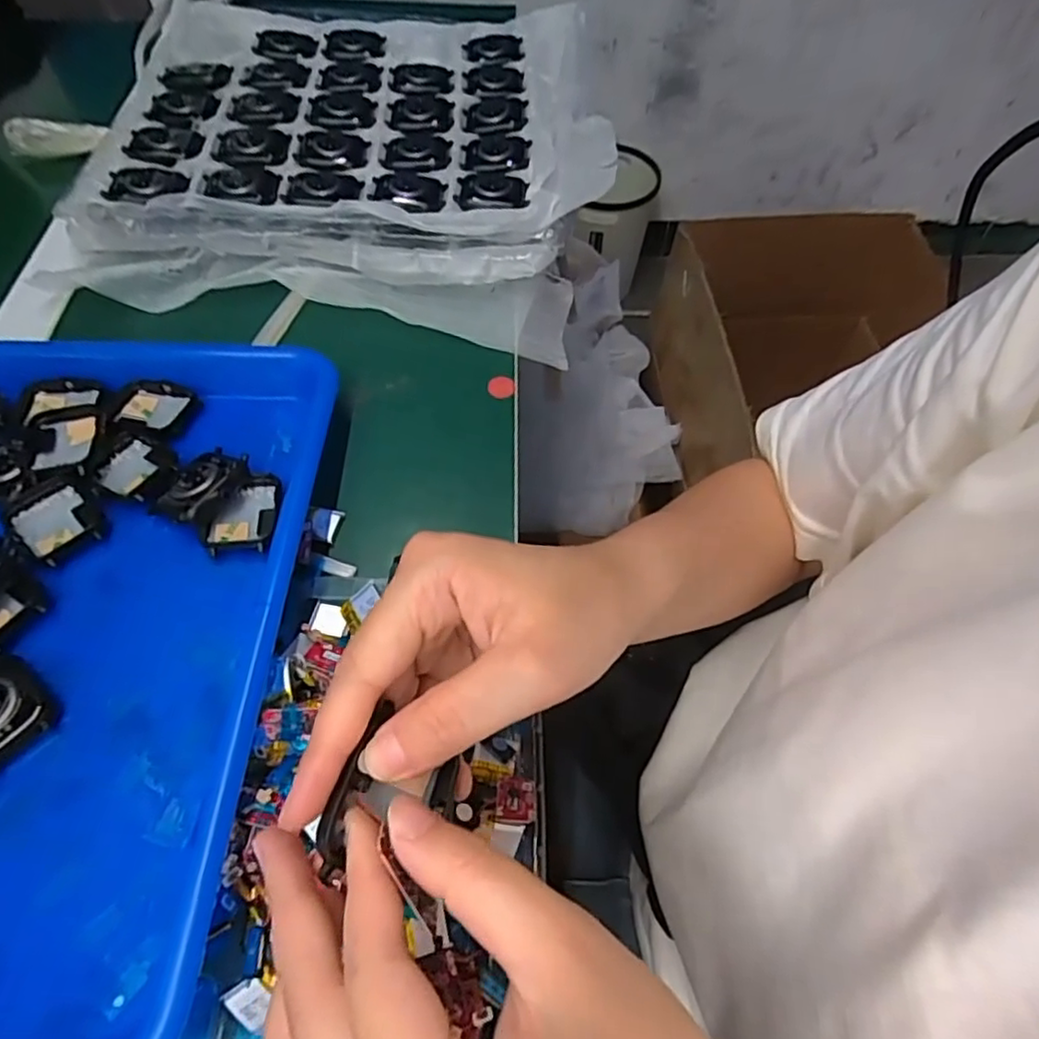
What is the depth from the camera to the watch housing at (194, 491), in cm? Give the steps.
Edges: (159, 514), (233, 457)
Physical size across the line of sight ≈ 4.6 cm
Size in pixels = √((233 - 159)² + (514 - 457)²) = 93 px
Focal length ≈ 640 px
Depth = focal length × physical size / size in pixels = 640 × 4.6 / 93 = 31.7 cm
